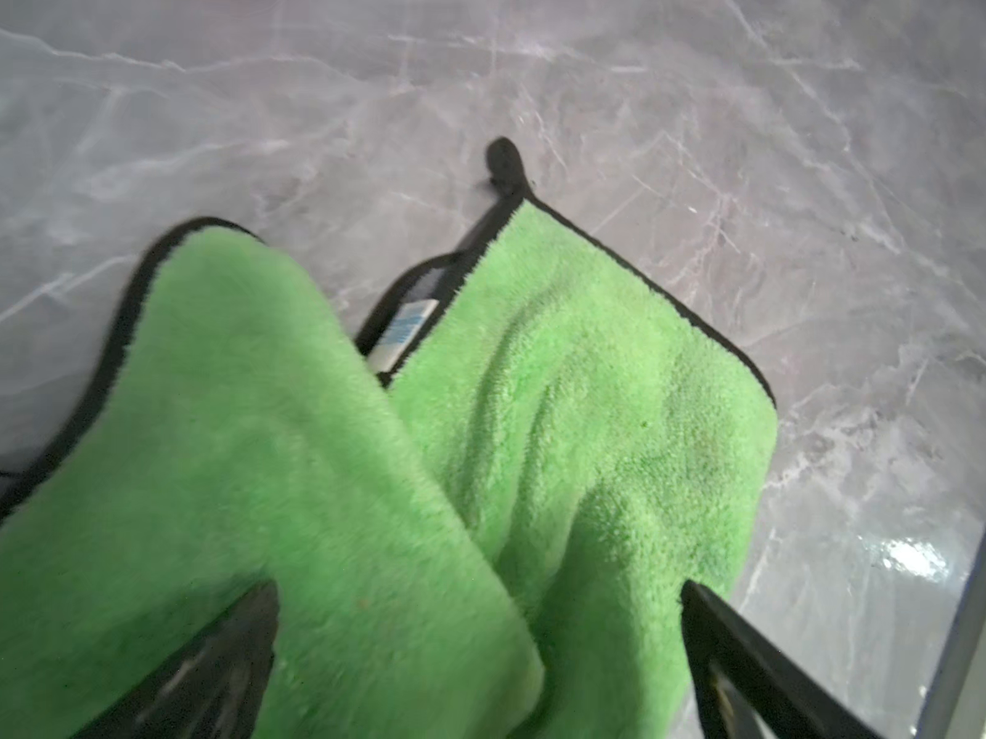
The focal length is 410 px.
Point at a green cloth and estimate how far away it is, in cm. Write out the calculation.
Location: (479, 519)
Opposite edges: (57, 471), (765, 469)
Size in pixels = sqrt((765 - 57)^2 + (471 - 469)^2) = 708 px
Physical size: about 22.1 cm
Depth = focal length * physical size / size in pixels = 410 * 22.1 / 708 = 12.8 cm
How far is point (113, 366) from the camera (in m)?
0.127
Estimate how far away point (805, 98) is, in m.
0.220
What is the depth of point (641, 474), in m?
0.138
